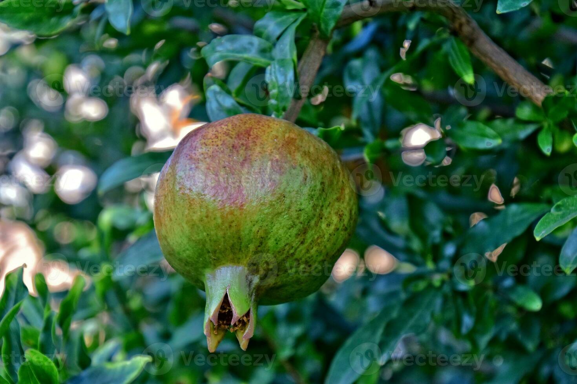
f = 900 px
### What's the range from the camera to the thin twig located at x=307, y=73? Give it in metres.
0.357

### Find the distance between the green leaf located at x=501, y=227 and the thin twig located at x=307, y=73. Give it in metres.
0.128

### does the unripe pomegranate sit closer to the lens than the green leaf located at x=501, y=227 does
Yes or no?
yes

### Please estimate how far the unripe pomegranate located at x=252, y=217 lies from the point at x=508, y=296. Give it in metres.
0.173

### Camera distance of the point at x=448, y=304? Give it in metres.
0.439

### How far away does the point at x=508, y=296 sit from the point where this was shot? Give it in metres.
0.430

